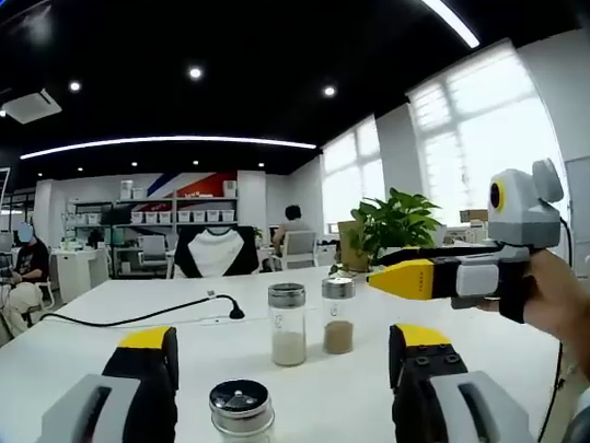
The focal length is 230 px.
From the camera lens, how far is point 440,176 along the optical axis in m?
2.149

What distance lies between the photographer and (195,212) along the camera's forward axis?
15.359 feet

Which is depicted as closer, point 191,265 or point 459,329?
point 459,329

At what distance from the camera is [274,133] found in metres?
4.225

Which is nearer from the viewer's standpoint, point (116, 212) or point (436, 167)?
point (436, 167)

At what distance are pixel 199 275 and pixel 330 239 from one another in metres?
3.358

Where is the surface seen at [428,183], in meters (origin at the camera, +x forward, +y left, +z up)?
(2.306, -1.541, 0.447)

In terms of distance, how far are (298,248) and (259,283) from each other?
1791 mm

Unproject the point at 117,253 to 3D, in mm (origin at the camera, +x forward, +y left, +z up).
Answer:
(3797, 3769, -655)

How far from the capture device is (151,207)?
4408mm

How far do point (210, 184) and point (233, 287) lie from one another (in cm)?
467.9

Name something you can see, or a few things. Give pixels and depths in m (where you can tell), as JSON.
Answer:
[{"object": "white table", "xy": [48, 356]}, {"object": "black cable", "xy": [147, 317]}, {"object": "potted plant", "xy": [398, 224], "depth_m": 0.817}]

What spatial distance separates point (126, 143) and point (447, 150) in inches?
211.04

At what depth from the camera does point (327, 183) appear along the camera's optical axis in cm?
434.5

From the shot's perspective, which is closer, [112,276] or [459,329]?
[459,329]

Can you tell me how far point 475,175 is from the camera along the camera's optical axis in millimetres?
1734

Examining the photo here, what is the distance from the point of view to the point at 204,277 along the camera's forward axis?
1.110 m

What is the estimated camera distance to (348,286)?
0.340 metres
